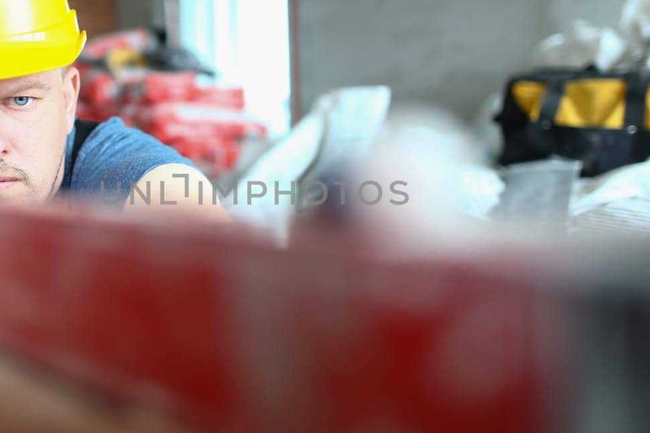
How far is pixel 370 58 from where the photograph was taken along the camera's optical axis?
178 inches

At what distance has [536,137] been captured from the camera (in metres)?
2.54

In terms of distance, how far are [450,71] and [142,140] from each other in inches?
128

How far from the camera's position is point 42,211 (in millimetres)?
344

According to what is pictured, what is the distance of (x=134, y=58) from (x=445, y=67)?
198cm

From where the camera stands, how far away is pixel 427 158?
90.6 inches

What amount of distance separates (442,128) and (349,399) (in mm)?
3566

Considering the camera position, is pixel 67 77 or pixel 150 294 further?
pixel 67 77

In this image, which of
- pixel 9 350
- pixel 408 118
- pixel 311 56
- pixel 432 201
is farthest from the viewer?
pixel 311 56

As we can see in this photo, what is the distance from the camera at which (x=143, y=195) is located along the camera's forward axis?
94cm

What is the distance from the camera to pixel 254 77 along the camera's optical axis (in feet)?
18.7

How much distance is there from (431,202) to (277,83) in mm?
4169

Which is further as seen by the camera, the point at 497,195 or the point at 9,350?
the point at 497,195

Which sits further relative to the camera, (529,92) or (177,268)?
(529,92)

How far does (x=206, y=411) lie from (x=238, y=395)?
0.08 feet

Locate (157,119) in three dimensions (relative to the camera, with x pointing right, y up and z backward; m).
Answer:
(-0.93, 0.54, -3.45)

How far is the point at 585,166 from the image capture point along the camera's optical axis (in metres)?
2.41

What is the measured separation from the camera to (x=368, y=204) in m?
1.75

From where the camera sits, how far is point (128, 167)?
3.29 feet

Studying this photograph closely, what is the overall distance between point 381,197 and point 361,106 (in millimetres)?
1016

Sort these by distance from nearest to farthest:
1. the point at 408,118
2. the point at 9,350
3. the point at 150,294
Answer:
the point at 150,294
the point at 9,350
the point at 408,118

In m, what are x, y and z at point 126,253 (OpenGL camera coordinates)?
(-0.09, -0.02, -0.28)

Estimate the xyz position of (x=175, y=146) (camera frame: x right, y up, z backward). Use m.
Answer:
(-0.85, 0.40, -3.57)
